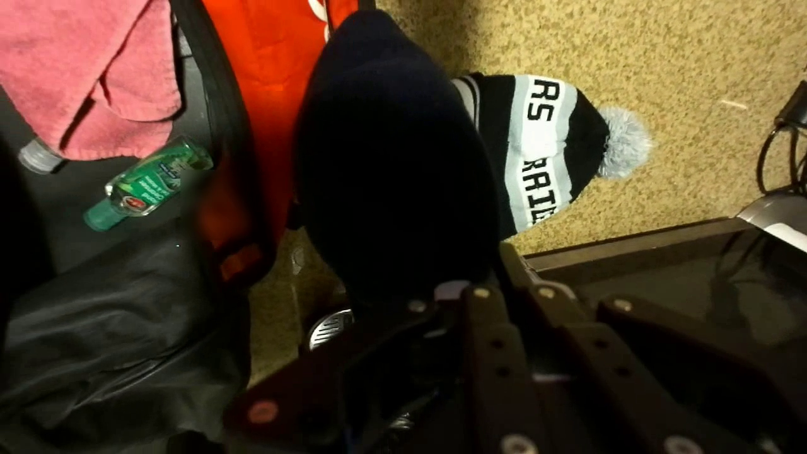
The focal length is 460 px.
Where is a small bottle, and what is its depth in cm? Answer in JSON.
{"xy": [141, 188], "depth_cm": 39.6}
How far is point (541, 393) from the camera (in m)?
0.092
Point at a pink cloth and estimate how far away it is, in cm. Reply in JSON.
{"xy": [88, 73], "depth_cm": 31.3}
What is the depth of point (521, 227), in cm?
53.2
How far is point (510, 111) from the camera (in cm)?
47.7
